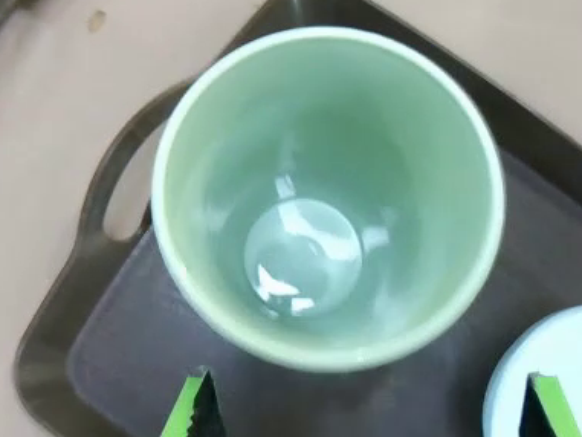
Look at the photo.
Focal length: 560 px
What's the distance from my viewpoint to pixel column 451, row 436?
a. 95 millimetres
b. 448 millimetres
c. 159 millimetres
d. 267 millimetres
d
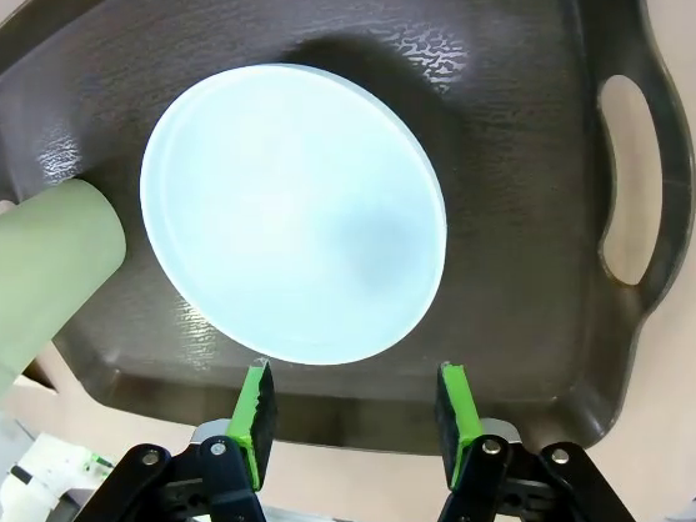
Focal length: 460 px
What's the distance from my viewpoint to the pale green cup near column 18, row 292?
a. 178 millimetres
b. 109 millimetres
a
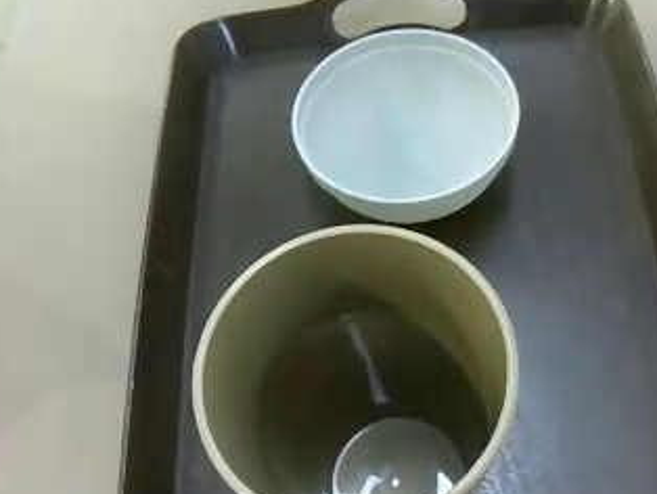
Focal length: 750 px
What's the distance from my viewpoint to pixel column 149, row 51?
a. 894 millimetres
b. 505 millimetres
b
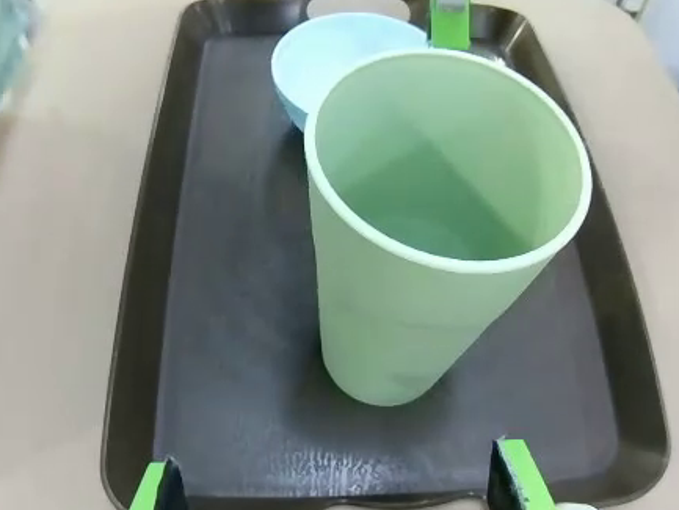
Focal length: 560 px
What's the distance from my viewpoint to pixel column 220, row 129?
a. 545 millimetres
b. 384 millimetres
b
